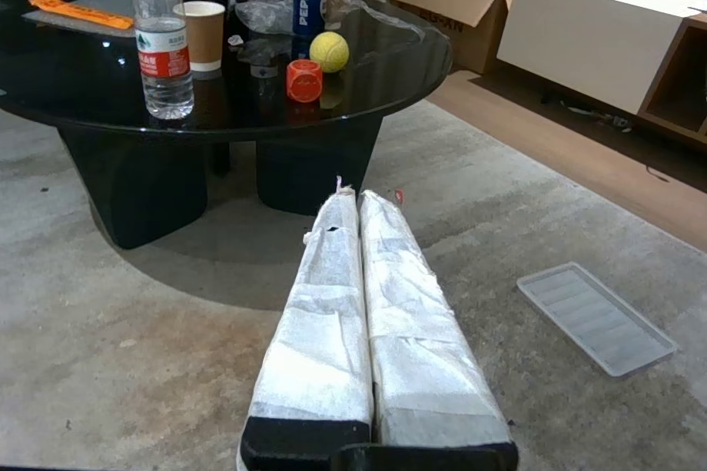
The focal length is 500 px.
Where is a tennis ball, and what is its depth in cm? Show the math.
Location: (327, 50)
Endpoints: (316, 37), (344, 66)
Apparent size = sqrt((344 - 316)**2 + (66 - 37)**2) = 40 px
True size ~ 6.5 cm
Depth = focal length * true size / apparent size = 500 * 6.5 / 40 = 81.2 cm
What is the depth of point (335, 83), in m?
0.822
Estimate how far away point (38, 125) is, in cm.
154.3
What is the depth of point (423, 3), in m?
2.160
